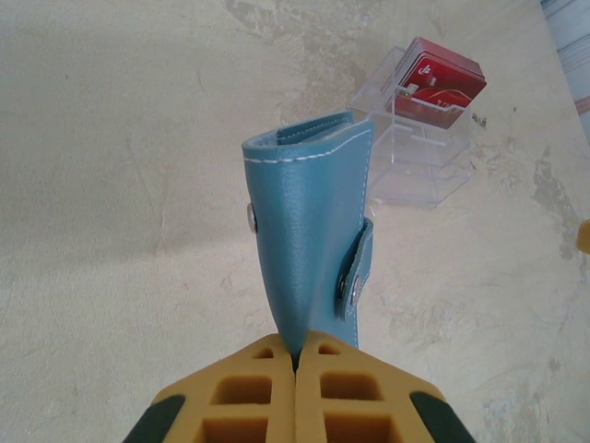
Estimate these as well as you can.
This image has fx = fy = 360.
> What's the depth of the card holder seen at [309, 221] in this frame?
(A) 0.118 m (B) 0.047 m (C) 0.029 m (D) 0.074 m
D
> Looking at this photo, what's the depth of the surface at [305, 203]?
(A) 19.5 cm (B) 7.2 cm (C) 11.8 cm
B
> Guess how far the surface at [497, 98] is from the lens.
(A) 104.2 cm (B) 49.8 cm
B
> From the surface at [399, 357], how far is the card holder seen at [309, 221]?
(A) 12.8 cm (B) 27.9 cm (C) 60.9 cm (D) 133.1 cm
B
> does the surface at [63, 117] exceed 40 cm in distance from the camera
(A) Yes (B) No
B
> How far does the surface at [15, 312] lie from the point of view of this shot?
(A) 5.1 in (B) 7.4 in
B
